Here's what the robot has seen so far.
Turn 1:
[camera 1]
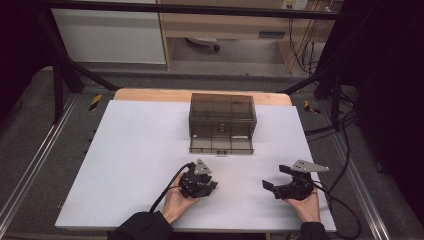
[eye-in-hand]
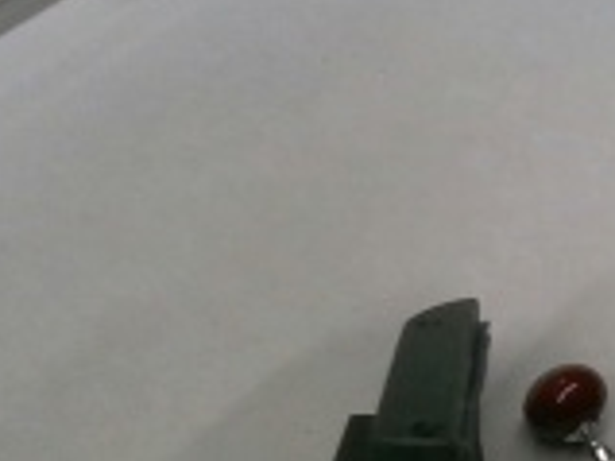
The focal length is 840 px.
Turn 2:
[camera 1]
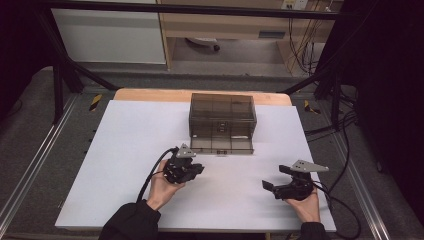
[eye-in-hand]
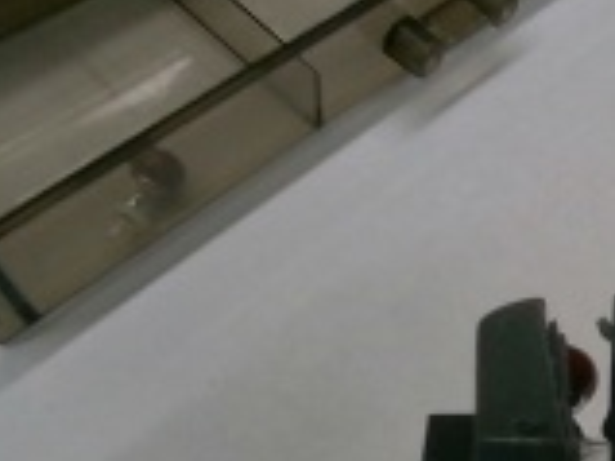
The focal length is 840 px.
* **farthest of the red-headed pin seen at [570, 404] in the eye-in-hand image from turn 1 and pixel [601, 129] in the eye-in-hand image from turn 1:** pixel [601, 129] in the eye-in-hand image from turn 1
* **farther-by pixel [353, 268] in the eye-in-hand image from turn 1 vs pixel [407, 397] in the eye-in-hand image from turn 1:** 4.9 cm
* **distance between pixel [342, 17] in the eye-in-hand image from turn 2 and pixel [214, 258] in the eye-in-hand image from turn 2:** 5.5 cm
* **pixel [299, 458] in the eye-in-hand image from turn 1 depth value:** 11.1 cm
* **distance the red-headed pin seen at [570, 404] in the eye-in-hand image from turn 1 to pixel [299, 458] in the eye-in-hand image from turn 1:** 3.6 cm
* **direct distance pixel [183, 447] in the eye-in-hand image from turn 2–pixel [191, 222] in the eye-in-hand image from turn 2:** 4.9 cm
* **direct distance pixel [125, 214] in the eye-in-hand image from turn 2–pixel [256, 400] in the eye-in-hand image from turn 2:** 4.3 cm
